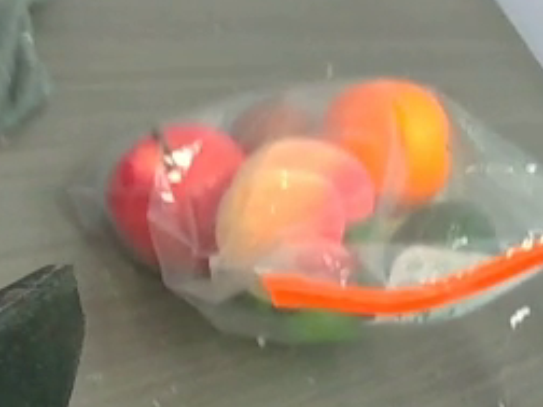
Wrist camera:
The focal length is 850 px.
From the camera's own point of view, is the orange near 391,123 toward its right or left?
right
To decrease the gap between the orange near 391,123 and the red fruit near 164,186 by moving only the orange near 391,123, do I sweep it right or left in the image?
left
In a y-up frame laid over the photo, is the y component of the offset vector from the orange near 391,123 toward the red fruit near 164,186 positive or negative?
negative
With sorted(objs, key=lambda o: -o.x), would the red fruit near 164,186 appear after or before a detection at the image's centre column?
after
